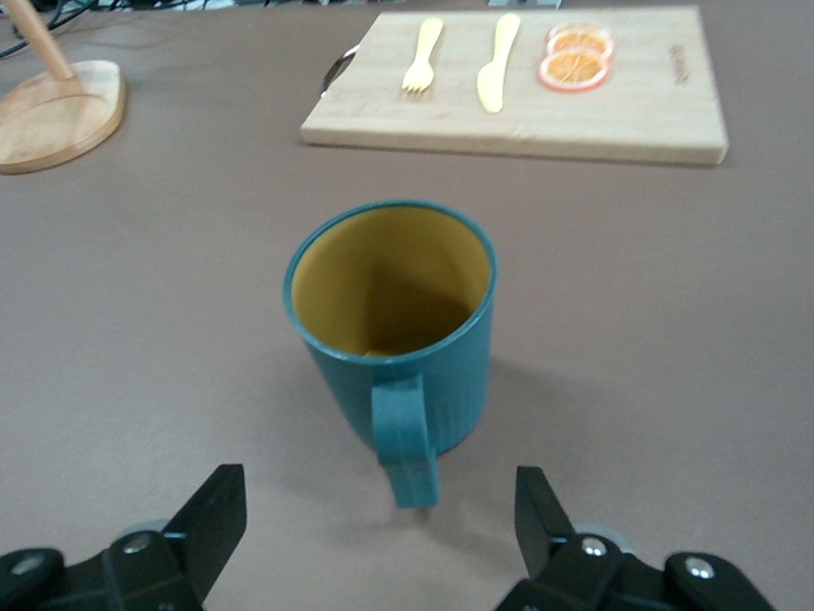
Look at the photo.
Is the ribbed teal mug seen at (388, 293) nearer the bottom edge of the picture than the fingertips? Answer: No.
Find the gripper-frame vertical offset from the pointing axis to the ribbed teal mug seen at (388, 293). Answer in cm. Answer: Up by 6.3 cm.
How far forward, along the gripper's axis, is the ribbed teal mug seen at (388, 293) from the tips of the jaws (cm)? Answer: Approximately 9.5 cm.
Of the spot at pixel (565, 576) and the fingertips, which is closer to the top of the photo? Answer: The fingertips.
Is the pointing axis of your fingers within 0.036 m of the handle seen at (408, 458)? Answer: Yes.
